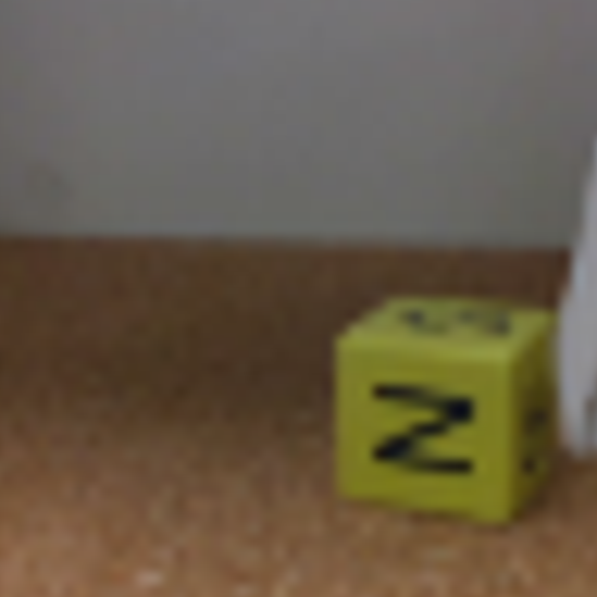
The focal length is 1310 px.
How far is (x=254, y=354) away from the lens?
35.9cm

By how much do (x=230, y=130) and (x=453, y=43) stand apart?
0.092 m

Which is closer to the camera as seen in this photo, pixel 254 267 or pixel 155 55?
pixel 254 267

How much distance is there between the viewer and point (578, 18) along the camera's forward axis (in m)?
0.484

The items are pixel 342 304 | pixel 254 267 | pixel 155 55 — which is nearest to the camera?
pixel 342 304

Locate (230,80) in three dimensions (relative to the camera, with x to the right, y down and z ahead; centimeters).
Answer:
(-2.6, -8.4, 51.2)

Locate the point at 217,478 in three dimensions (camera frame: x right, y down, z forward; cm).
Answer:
(-1.7, 3.8, 27.2)

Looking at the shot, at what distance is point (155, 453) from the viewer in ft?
0.938

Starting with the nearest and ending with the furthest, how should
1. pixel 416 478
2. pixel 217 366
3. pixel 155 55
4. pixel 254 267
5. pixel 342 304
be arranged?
pixel 416 478, pixel 217 366, pixel 342 304, pixel 254 267, pixel 155 55

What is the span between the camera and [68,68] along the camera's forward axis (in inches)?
20.52

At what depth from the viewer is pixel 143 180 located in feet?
1.725

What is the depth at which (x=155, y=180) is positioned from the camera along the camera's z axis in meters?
0.525

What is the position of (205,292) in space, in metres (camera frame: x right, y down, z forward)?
(-0.030, -0.002, 0.425)

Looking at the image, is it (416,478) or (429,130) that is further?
(429,130)

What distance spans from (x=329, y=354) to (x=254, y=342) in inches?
0.94

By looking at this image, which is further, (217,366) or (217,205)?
(217,205)

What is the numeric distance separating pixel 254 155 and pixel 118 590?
1.024ft

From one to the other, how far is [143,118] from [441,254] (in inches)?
5.27

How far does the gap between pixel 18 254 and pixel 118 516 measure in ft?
0.794

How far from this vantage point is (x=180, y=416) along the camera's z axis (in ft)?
1.015

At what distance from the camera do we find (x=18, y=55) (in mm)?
523

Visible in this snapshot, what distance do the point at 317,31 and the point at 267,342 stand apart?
0.575 feet

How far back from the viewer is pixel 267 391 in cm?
32.7
